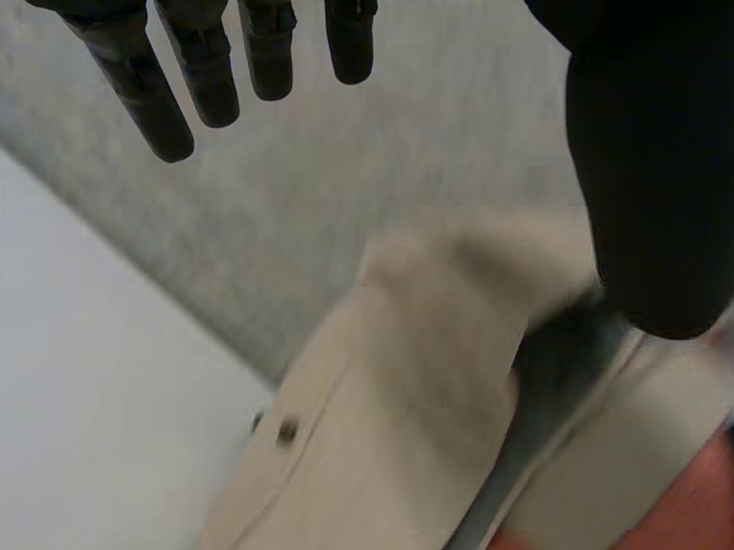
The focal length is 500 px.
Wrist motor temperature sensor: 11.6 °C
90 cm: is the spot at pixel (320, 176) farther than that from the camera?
No.
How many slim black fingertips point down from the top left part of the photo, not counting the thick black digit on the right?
There are four slim black fingertips.
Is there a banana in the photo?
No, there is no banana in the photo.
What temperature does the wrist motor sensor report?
The wrist motor sensor reports 11.6 °C.
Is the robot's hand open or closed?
It is open.
